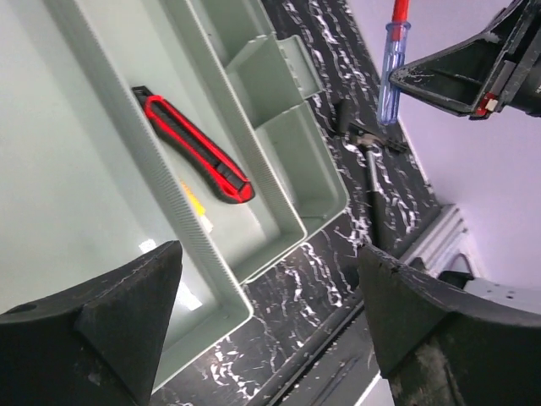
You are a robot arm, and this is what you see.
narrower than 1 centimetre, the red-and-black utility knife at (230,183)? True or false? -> false
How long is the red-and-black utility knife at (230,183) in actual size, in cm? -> 15.7 centimetres
